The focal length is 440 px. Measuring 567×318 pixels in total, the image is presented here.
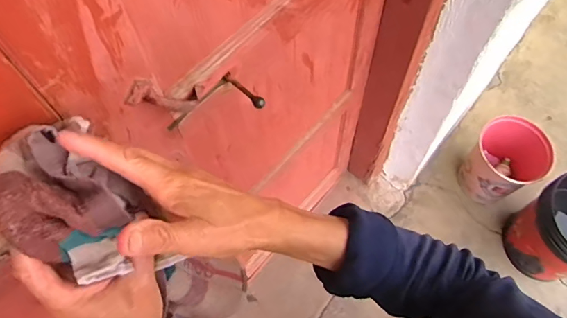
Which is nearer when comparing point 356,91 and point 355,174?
point 356,91

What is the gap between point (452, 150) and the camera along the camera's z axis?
5.736 feet

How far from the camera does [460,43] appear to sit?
0.949 m

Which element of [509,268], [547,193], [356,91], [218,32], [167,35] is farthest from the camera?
[509,268]

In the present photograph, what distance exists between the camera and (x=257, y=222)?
0.366m

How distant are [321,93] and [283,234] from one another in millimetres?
669

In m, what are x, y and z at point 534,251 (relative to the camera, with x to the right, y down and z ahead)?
(0.820, 0.303, 1.375)

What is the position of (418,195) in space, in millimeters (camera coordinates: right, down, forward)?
(515, 138, 1643)

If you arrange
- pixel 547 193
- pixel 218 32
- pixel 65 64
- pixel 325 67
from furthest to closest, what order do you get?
pixel 547 193
pixel 325 67
pixel 218 32
pixel 65 64

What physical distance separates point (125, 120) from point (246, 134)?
0.328 m

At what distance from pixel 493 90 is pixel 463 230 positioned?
667mm

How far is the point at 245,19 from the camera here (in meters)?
0.592

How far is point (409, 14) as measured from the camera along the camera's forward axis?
919mm

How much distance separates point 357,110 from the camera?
1.272 metres

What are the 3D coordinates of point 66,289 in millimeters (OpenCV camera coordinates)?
(-165, 101, 359)

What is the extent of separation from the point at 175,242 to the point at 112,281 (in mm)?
90

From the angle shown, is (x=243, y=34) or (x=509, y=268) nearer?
(x=243, y=34)

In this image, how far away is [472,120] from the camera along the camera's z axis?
5.891 ft

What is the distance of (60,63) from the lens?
0.398m

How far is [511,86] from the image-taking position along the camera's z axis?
1906 mm

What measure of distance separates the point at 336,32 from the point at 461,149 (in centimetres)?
110.9

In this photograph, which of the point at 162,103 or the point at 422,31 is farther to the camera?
the point at 422,31

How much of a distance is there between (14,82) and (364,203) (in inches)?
54.60
